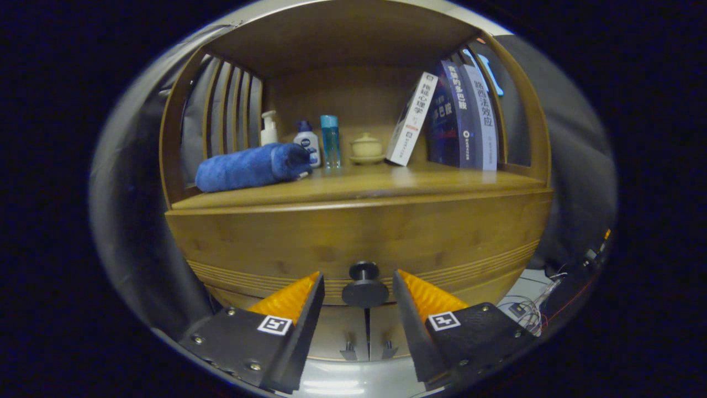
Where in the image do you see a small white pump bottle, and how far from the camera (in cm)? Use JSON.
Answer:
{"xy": [269, 129], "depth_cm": 37.5}

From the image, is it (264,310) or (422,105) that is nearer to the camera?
(264,310)

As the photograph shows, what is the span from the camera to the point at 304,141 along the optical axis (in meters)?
0.40

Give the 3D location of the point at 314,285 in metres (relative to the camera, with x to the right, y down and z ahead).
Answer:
(-0.032, 0.066, 0.118)

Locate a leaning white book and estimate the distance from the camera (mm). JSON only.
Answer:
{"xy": [411, 119], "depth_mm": 300}

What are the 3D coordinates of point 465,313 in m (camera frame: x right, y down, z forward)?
(0.054, 0.061, 0.063)

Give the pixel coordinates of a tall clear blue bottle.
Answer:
(330, 140)

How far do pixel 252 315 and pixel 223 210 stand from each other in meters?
0.14

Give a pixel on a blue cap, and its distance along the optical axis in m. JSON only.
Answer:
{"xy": [304, 127], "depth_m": 0.393}

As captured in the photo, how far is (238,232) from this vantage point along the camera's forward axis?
15.1 cm

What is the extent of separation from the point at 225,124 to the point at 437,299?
1.506ft

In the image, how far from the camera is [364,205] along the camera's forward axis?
0.468 feet

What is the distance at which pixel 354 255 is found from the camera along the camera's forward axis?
0.16 meters

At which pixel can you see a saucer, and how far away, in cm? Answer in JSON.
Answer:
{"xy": [367, 160], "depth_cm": 39.0}

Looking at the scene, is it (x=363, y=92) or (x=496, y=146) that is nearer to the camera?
(x=496, y=146)

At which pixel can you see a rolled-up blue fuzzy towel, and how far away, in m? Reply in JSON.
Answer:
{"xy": [249, 167], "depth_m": 0.199}

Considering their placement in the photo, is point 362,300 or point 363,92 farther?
point 363,92

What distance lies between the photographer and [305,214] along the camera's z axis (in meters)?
0.14

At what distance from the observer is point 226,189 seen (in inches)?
8.22

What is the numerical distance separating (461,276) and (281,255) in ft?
0.65

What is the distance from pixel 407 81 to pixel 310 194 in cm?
53.5

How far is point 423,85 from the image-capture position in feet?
0.89

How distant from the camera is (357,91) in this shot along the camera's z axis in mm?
425
